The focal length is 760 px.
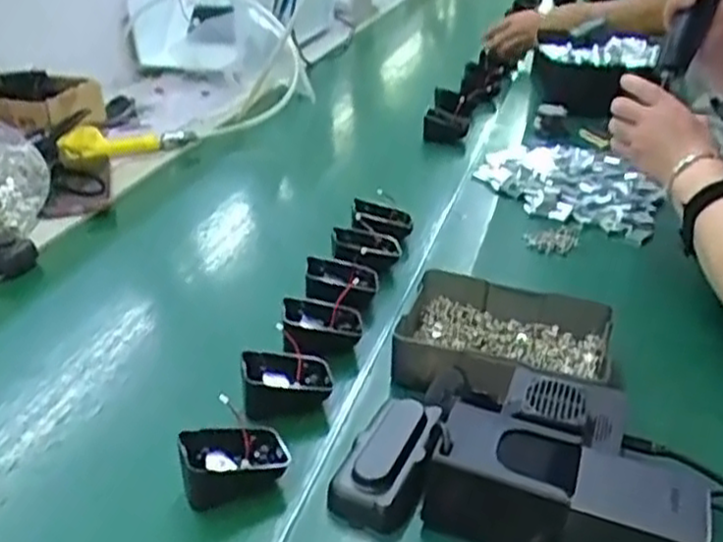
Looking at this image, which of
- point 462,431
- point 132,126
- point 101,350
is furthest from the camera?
point 132,126

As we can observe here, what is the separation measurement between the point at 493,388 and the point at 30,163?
24.69 inches

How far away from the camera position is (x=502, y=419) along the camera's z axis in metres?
0.48

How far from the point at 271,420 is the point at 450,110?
67.8 cm

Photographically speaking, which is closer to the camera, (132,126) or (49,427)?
(49,427)

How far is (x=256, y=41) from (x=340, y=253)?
84.9 centimetres

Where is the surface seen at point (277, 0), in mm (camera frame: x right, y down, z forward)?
(-157, -507, 1423)

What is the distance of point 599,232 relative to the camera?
0.87 m

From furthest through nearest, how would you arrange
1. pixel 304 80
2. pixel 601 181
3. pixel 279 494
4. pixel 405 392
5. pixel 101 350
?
pixel 304 80
pixel 601 181
pixel 101 350
pixel 405 392
pixel 279 494

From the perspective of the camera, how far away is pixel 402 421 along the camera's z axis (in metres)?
0.53

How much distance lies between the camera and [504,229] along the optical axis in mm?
837

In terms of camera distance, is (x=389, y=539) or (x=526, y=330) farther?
(x=526, y=330)

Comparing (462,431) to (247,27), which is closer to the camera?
(462,431)

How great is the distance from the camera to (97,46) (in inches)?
55.66

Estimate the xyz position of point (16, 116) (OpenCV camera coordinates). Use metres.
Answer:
(-0.476, -0.213, 1.047)

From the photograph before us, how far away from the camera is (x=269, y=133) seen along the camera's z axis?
1335 mm

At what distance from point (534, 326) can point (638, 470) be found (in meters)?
0.20

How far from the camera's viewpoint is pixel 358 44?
1749 millimetres

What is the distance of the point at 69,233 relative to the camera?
0.85 meters

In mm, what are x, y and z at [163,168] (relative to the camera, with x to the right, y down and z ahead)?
(-294, -152, 1128)

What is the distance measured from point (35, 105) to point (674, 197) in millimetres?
828

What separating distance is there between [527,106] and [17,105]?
743 mm

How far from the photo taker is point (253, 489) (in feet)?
1.69
